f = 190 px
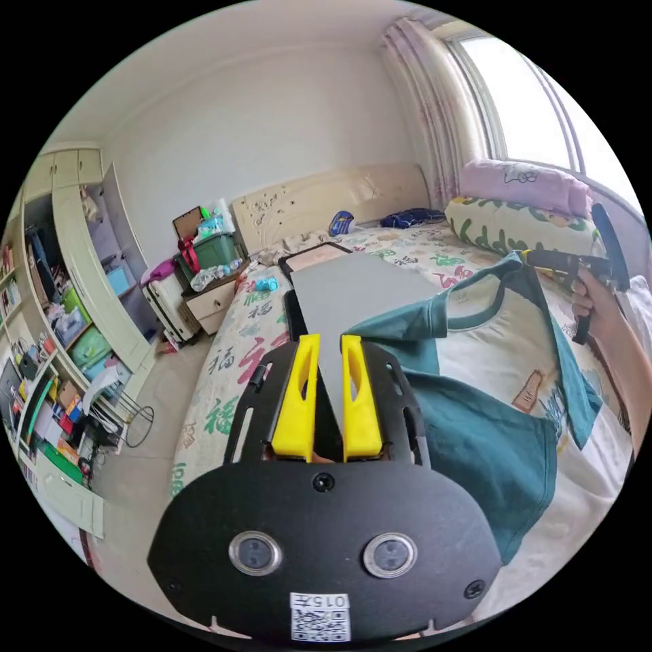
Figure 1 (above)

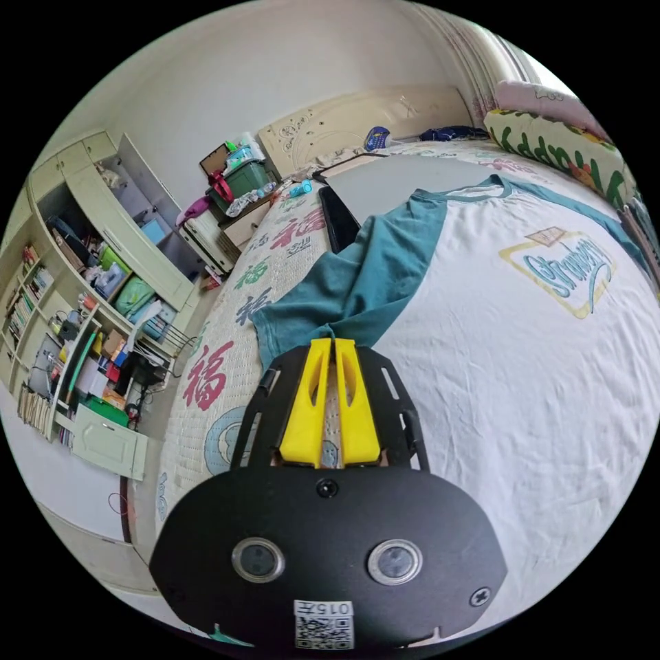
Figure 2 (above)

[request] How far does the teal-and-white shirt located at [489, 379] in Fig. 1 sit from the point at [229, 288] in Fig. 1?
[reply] 2.79 metres
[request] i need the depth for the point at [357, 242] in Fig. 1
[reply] I'd estimate 2.22 metres.
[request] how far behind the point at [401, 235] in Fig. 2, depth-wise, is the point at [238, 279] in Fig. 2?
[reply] 0.44 metres, approximately.
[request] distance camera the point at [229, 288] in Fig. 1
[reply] 2.40 metres from the camera.
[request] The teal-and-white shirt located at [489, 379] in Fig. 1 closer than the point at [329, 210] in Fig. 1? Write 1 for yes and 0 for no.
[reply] 1
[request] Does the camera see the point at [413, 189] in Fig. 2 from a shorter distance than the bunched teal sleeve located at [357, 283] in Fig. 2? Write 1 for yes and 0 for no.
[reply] 0
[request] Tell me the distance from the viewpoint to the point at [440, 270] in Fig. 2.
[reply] Depth: 0.34 metres.
